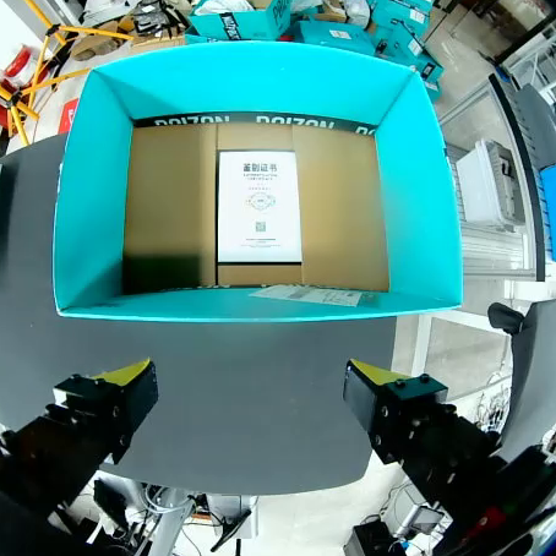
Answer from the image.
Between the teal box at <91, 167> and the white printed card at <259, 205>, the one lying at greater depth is the white printed card.
